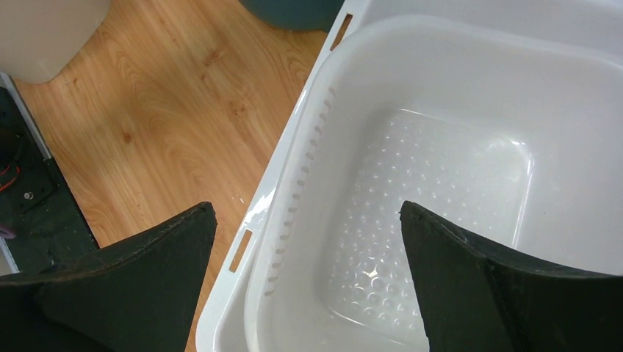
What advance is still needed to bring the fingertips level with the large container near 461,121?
0.22m.

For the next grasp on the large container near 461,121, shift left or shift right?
Looks like right.

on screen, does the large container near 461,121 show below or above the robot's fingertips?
The large container near 461,121 appears above the robot's fingertips in the shot.

